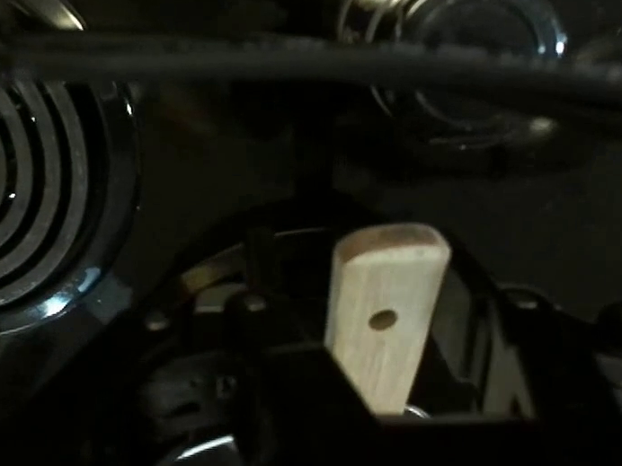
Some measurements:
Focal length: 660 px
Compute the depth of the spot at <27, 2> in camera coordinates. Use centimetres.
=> 25 centimetres.
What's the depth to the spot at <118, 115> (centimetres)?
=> 27 centimetres.
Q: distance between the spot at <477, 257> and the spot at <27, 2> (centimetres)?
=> 22 centimetres.
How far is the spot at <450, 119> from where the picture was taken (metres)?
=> 0.17 metres.
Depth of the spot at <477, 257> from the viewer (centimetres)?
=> 31 centimetres.
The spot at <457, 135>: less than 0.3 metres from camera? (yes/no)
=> Yes.
